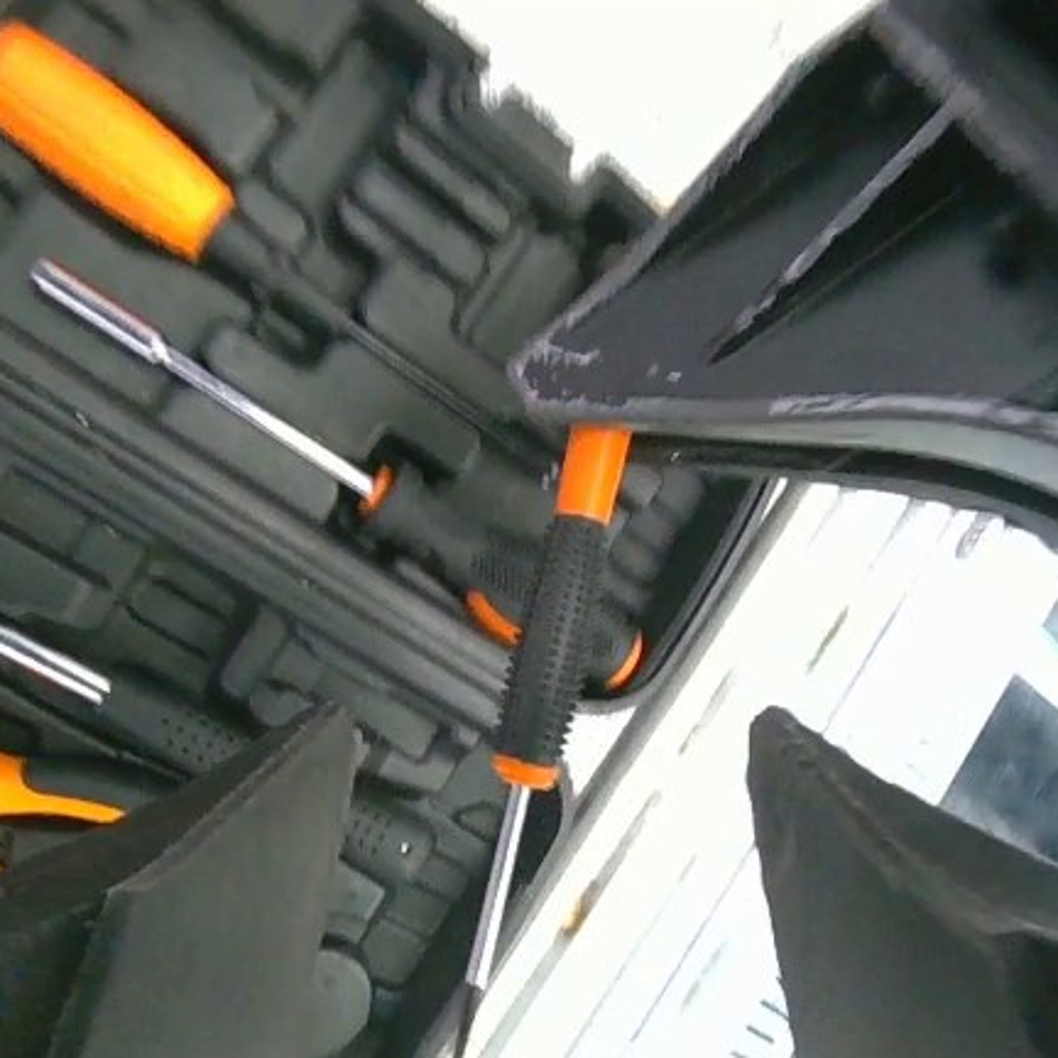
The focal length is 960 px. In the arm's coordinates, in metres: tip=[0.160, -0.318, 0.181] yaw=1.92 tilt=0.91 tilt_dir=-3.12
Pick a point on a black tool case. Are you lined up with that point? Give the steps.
Black tool case: at (37, 476)
Going straight down, the gripper lands at: (523, 712)
Offset right in the picture: about -0.086 m
Offset up in the picture: about 0.048 m
Picture right, in the arm's axes = (cos(yaw), sin(yaw)) = (cos(1.92), sin(1.92)) = (-0.342, 0.940)
Picture up, in the arm's axes = (-sin(yaw), cos(yaw)) = (-0.940, -0.342)
Move = offset right * picture right + offset up * picture up = -0.086 * (-0.342, 0.940) + 0.048 * (-0.940, -0.342) = (-0.016, -0.097) m
Target = tip + move = (0.160, -0.318) + (-0.016, -0.097) = (0.144, -0.415) m
Length of the move = sqrt((-0.016)^2 + (-0.097)^2) = 0.098 m
Lined up (within 0.02 m)? 0.098 >= 0.02, so no
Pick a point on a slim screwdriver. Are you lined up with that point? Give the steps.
Slim screwdriver: at (60, 111)
Going straight down, the gripper lands at: (523, 712)
Offset right in the picture: about -0.078 m
Offset up in the picture: about 0.138 m
Picture right, in the arm's axes = (cos(yaw), sin(yaw)) = (cos(1.92), sin(1.92)) = (-0.342, 0.940)
Picture up, in the arm's axes = (-sin(yaw), cos(yaw)) = (-0.940, -0.342)
Move = offset right * picture right + offset up * picture up = -0.078 * (-0.342, 0.940) + 0.138 * (-0.940, -0.342) = (-0.103, -0.121) m
Target = tip + move = (0.160, -0.318) + (-0.103, -0.121) = (0.057, -0.439) m
Length of the move = sqrt((-0.103)^2 + (-0.121)^2) = 0.159 m
Lined up (within 0.02 m)? 0.159 >= 0.02, so no
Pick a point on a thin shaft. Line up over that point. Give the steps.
Thin shaft: at (69, 292)
Going straight down, the gripper lands at: (523, 712)
Offset right in the picture: about -0.078 m
Offset up in the picture: about 0.096 m
Picture right, in the arm's axes = (cos(yaw), sin(yaw)) = (cos(1.92), sin(1.92)) = (-0.342, 0.940)
Picture up, in the arm's axes = (-sin(yaw), cos(yaw)) = (-0.940, -0.342)
Move = offset right * picture right + offset up * picture up = -0.078 * (-0.342, 0.940) + 0.096 * (-0.940, -0.342) = (-0.064, -0.106) m
Target = tip + move = (0.160, -0.318) + (-0.064, -0.106) = (0.096, -0.424) m
Length of the move = sqrt((-0.064)^2 + (-0.106)^2) = 0.124 m
Lined up before the move (within 0.02 m)? 0.124 >= 0.02, so no
